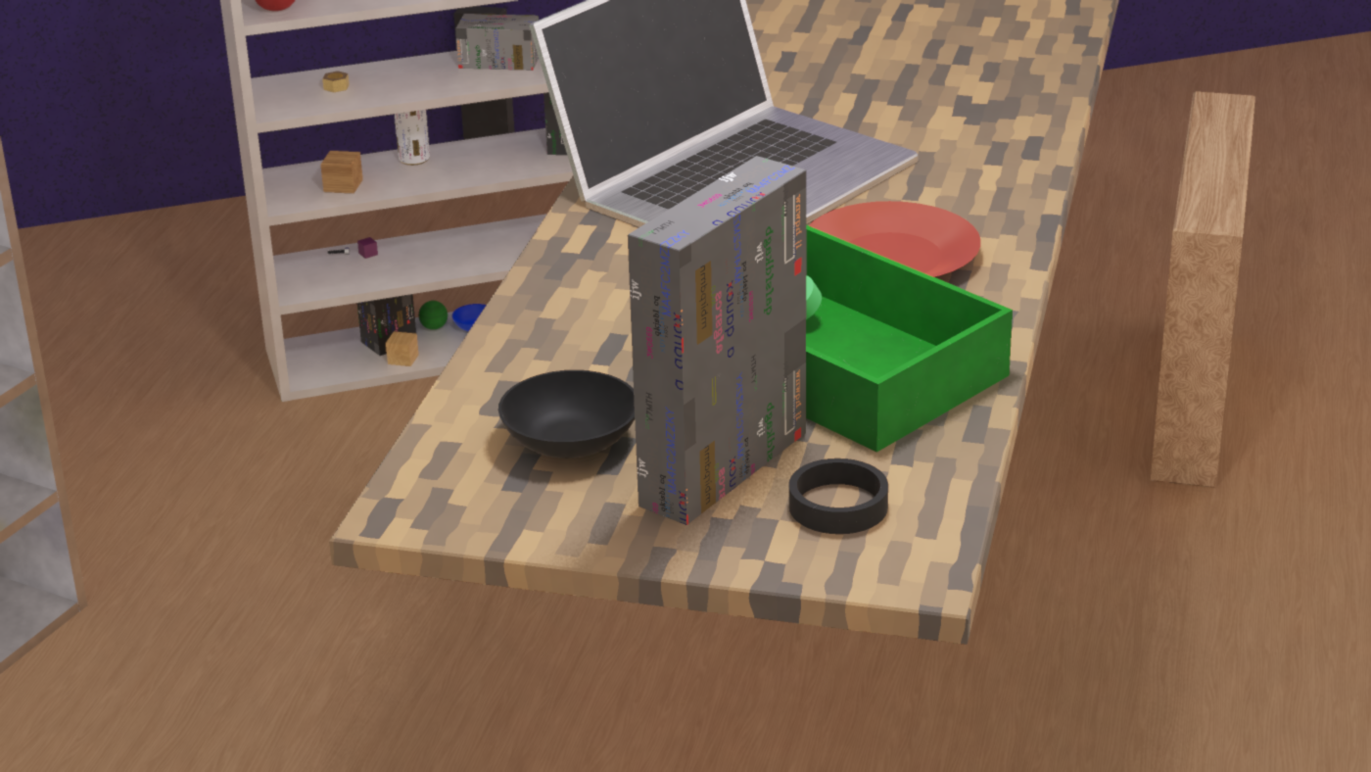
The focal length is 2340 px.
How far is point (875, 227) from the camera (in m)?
2.62
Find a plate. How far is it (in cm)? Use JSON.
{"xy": [906, 233], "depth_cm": 261.2}
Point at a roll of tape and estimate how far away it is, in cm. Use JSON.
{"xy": [838, 515], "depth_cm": 209.4}
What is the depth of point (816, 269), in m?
2.48
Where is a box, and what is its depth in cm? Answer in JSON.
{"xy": [719, 336], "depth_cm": 207.4}
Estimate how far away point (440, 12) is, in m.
4.64
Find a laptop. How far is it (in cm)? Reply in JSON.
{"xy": [685, 109], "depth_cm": 280.0}
